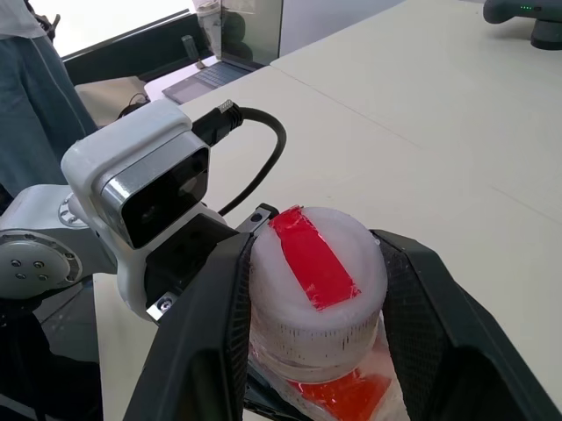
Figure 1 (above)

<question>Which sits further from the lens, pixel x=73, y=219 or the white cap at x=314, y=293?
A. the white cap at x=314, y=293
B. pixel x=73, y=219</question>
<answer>B</answer>
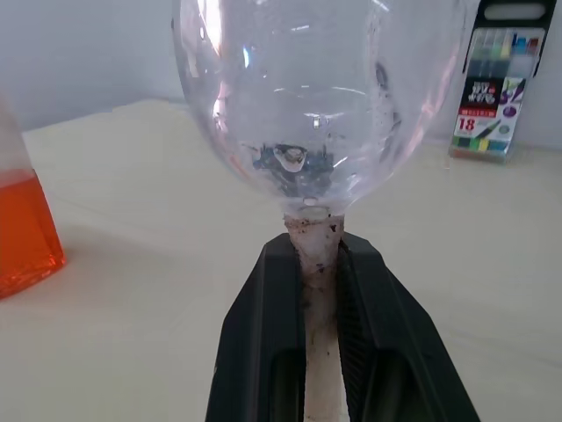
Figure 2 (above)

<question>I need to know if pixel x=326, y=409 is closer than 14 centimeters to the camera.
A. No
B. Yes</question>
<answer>B</answer>
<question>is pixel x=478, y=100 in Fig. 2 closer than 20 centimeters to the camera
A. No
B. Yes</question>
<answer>A</answer>
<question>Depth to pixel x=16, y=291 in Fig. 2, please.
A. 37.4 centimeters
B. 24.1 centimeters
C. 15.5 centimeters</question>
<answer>B</answer>
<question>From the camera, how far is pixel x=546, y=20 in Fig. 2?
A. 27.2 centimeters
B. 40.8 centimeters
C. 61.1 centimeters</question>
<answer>B</answer>
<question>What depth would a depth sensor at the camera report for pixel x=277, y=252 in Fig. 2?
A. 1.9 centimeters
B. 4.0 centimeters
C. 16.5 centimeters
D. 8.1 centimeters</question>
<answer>D</answer>
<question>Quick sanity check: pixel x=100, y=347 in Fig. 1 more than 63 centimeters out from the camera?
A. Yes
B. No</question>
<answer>B</answer>
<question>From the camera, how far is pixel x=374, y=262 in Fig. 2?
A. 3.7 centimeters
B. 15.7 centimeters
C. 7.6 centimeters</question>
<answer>C</answer>
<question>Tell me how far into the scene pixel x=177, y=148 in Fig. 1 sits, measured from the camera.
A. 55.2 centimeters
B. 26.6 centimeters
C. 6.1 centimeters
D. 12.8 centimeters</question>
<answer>D</answer>
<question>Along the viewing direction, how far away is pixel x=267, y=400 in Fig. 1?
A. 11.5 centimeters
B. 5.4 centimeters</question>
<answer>A</answer>
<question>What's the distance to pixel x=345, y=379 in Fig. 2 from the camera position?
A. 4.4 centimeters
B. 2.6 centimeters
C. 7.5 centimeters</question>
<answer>C</answer>
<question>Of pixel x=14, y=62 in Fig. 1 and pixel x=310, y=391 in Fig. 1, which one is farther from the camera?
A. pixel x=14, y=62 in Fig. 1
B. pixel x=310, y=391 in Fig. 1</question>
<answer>A</answer>
